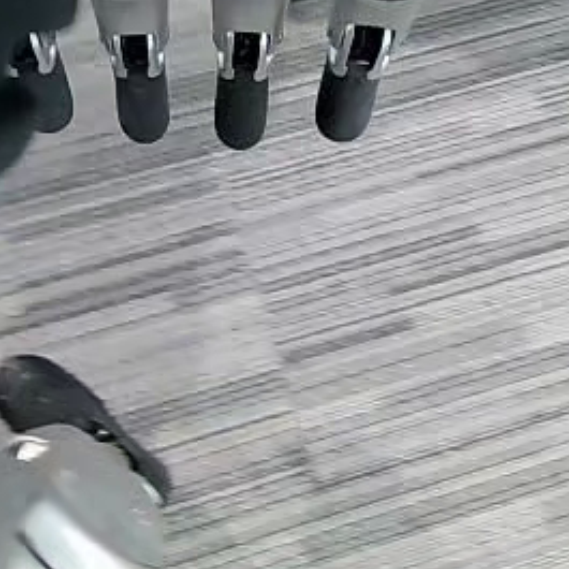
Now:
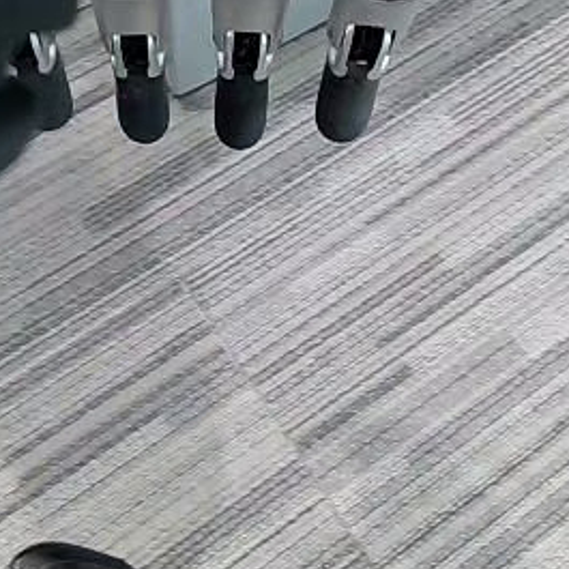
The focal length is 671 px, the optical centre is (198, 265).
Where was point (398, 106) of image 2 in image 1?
[486, 73]
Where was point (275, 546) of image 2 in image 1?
[233, 438]
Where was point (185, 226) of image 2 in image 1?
hidden
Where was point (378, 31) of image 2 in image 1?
on the gripper
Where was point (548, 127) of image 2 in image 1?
out of view
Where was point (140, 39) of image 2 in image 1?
on the gripper
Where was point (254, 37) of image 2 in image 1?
on the gripper
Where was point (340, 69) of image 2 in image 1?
on the gripper
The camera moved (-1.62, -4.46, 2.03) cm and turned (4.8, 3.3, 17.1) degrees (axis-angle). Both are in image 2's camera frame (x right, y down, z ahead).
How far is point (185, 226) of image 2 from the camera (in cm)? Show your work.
Match in image 1: hidden, so can't triangulate
Depth ≈ 66.7 cm
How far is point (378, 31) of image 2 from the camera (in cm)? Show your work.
Match in image 1: it moves with the camera, so can't triangulate
Depth ≈ 15.2 cm
